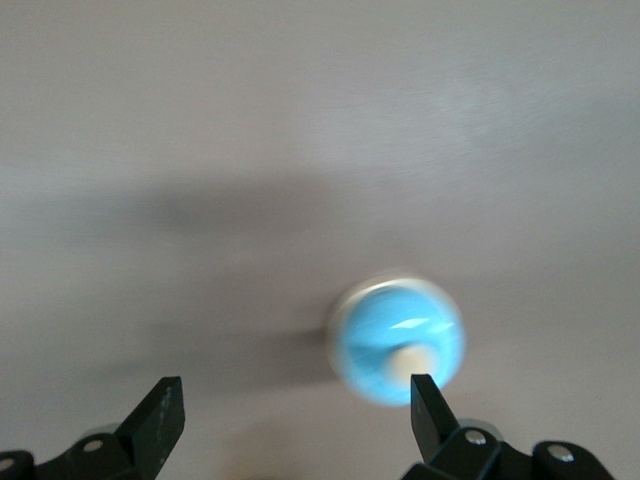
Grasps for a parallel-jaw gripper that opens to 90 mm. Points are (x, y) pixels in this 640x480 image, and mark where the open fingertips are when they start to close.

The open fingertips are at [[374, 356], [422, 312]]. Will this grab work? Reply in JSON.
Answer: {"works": false, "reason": "too_narrow"}

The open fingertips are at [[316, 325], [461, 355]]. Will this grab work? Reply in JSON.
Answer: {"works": true}

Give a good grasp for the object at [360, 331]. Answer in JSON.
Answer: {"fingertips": [[325, 358], [461, 302]]}

